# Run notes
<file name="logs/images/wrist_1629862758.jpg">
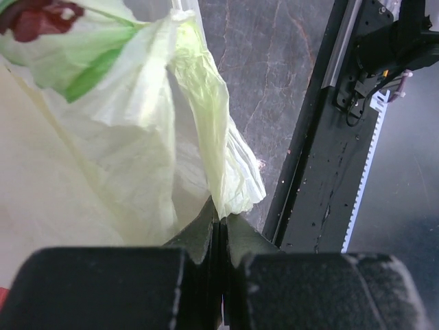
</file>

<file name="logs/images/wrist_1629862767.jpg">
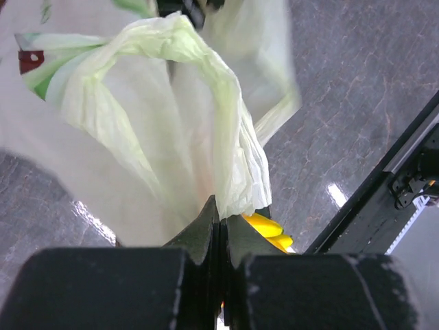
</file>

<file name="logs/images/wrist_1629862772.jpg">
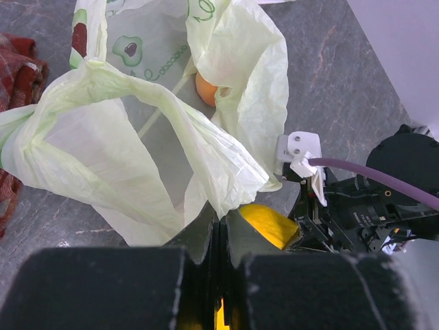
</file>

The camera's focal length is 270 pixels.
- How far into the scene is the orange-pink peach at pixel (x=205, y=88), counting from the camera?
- 0.393 m.
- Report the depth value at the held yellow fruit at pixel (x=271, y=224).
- 0.368 m.
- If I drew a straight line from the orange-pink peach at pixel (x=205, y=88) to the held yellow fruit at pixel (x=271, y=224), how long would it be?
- 0.215 m.
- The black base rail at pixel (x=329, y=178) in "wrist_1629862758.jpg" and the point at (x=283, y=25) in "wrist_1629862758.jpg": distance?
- 0.238 m.
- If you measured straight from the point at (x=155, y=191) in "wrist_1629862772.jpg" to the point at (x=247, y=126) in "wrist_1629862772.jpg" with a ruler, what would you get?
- 0.146 m.
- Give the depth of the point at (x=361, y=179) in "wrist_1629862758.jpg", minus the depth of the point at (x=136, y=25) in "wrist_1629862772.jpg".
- 0.059 m.
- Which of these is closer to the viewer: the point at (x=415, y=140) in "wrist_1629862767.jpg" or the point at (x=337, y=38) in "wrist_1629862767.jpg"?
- The point at (x=337, y=38) in "wrist_1629862767.jpg".
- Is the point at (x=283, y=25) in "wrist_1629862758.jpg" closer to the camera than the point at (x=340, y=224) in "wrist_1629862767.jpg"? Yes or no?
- Yes.
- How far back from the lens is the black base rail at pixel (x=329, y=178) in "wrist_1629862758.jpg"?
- 0.416 m.
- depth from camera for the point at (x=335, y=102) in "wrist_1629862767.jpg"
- 0.459 m.
